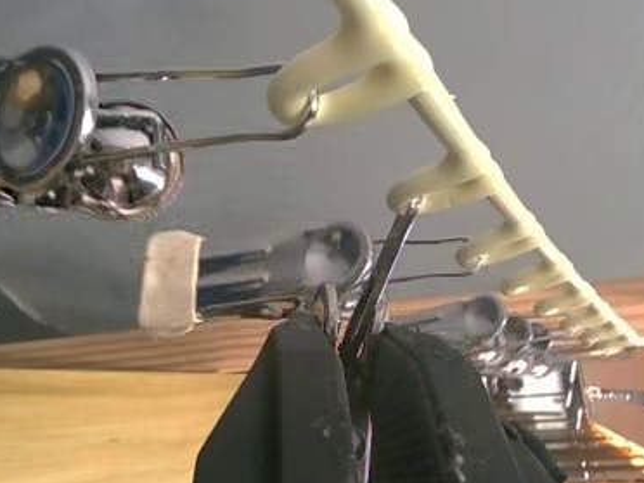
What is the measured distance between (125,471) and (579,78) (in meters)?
0.51

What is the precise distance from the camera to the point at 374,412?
0.09 meters

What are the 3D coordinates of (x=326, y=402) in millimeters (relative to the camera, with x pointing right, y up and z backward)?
(0, -17, -72)

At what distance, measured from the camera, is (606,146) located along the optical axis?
609 millimetres

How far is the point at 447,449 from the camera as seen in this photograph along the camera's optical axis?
0.07 metres

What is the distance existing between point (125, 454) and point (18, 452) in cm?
8.9

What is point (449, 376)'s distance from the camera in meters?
0.08

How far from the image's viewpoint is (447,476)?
64 mm

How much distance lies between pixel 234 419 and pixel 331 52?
7.5cm

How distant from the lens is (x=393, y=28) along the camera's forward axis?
118 millimetres

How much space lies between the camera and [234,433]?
0.07 metres

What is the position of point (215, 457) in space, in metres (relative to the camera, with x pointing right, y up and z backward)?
(-0.011, -0.022, -0.066)

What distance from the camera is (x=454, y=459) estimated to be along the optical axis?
0.214 feet

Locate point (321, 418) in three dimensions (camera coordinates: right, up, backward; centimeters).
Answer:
(0.0, -1.8, -6.9)

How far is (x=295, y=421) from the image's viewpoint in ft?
0.22
